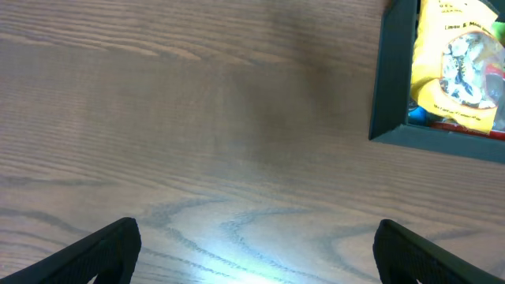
The yellow candy packet: left or right of the hand?
right
in my own camera frame should I move up or down so I'm pointing straight at the yellow candy packet
up
How far does the TCP still need to travel forward to reach the level of the yellow candy packet in cm? Just the number.
20.6
